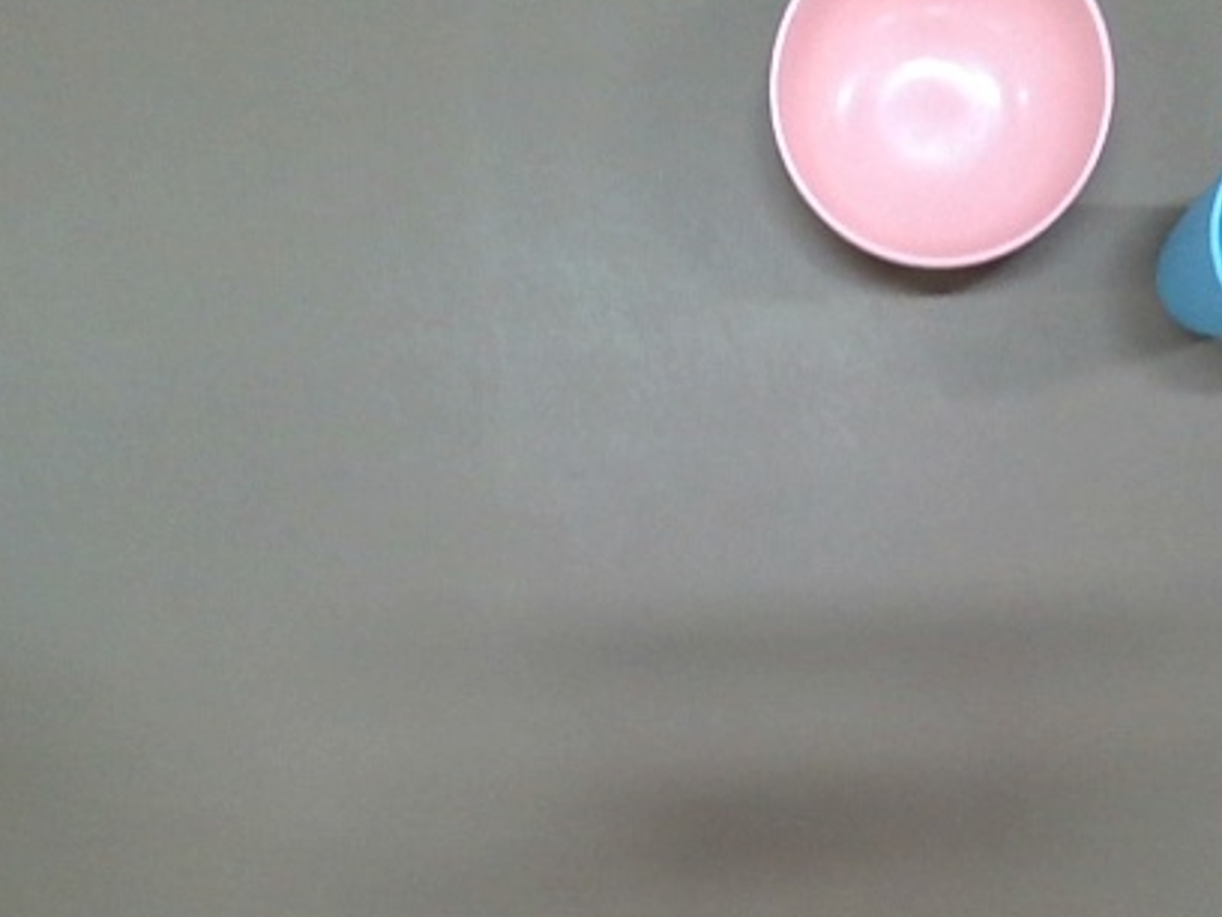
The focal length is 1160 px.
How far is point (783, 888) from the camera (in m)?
0.559
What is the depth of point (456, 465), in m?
0.527
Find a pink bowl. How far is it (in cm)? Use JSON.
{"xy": [941, 55], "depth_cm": 48.2}
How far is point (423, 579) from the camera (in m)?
0.535
